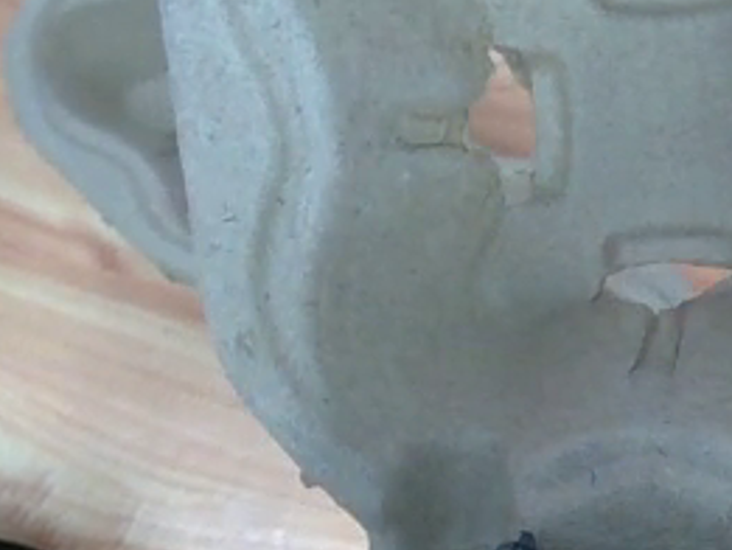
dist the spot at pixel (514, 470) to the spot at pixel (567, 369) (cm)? They're about 1.6cm apart.
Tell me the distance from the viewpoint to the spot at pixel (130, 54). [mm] Maybe 379mm.
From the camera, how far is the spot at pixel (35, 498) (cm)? Roughly 41.5cm from the viewpoint.
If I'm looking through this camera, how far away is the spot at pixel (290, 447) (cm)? 15.4cm or so.
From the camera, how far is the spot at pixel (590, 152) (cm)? Close to 16.7cm.
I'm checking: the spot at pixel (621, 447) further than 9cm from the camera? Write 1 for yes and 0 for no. 1
